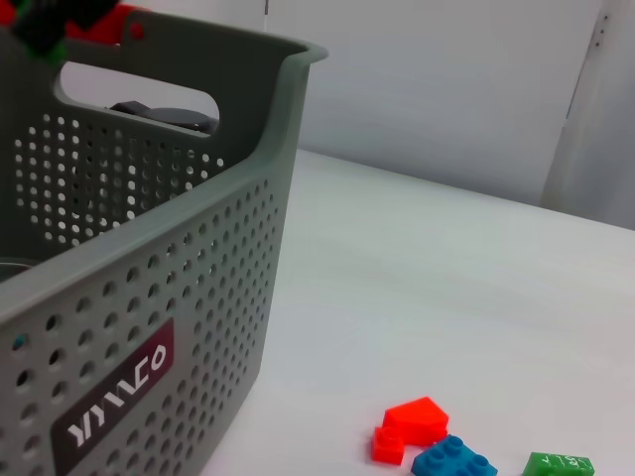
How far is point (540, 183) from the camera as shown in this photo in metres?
0.795

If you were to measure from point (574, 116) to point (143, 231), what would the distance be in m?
0.715

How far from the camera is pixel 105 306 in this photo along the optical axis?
16.7 centimetres

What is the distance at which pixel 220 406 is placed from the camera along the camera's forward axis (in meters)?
0.285

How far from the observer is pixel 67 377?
15.9 centimetres

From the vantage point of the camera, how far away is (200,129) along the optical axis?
0.414m

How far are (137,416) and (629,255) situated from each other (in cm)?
59.2

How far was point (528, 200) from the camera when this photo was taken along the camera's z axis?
80.6cm

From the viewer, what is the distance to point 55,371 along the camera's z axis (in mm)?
154

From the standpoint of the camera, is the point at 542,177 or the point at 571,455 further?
the point at 542,177

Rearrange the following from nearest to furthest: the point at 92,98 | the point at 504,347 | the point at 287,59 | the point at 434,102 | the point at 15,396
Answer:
the point at 15,396
the point at 287,59
the point at 504,347
the point at 92,98
the point at 434,102

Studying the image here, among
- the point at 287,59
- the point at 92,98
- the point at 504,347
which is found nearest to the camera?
the point at 287,59

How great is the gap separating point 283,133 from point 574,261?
0.460 m

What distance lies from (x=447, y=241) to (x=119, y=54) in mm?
372

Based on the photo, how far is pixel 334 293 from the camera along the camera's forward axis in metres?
0.481

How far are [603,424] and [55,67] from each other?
401mm

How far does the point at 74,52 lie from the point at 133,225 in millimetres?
246

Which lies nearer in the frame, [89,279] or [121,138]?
[89,279]

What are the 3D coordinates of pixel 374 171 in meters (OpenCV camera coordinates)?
(0.084, -0.094, 0.799)

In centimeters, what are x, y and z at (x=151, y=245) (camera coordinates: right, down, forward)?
(-4.7, 0.1, 18.0)

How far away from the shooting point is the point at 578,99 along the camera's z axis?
0.748m

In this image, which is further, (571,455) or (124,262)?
(571,455)

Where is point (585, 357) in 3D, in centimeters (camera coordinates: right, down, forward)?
(19.9, 8.4, 44.3)
